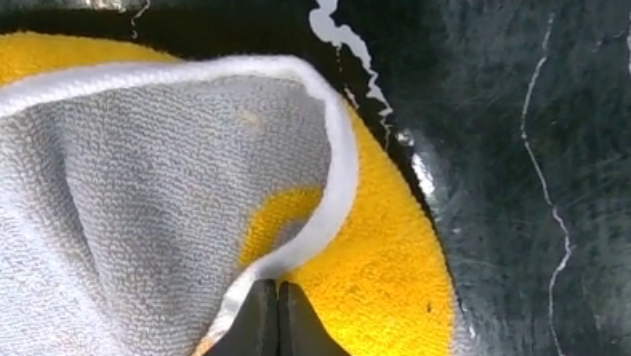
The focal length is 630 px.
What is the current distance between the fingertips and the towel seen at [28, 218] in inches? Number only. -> 2.4
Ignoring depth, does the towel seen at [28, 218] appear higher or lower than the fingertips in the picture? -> higher
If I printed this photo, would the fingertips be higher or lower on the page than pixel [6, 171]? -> lower
